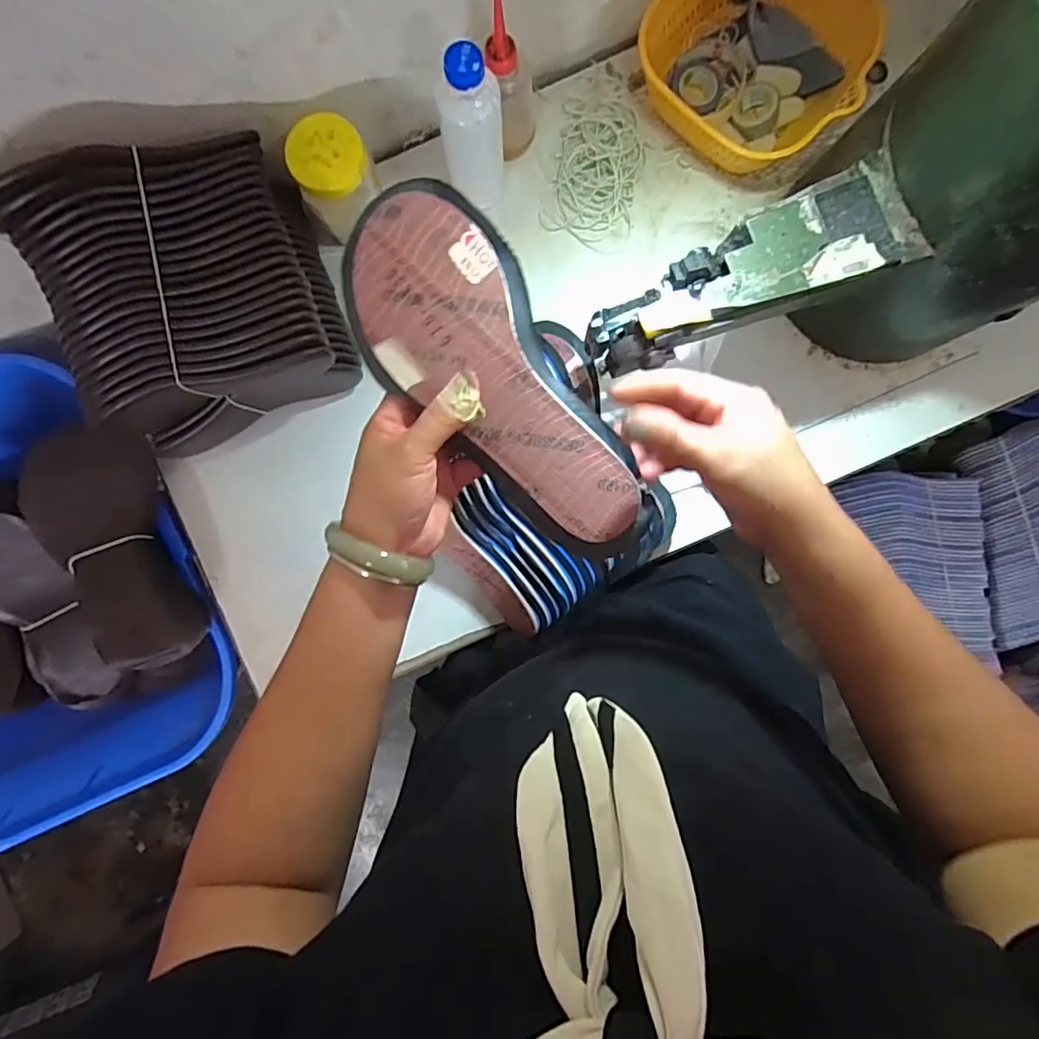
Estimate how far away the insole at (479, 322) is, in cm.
34.3
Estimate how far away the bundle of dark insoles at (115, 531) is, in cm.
58.7
